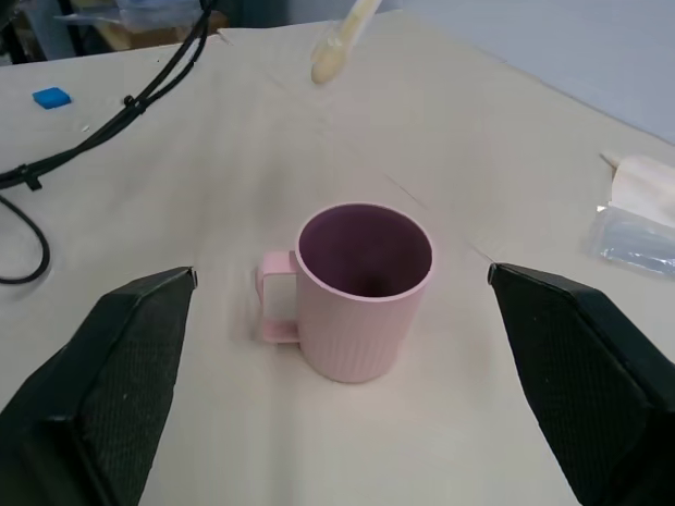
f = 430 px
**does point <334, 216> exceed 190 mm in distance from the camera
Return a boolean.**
True

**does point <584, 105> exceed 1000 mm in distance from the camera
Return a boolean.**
False

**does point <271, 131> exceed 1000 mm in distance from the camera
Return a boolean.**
False

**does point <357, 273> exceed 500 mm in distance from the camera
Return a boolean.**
False

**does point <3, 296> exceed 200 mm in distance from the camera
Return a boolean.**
True

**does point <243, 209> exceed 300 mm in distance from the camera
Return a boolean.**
True

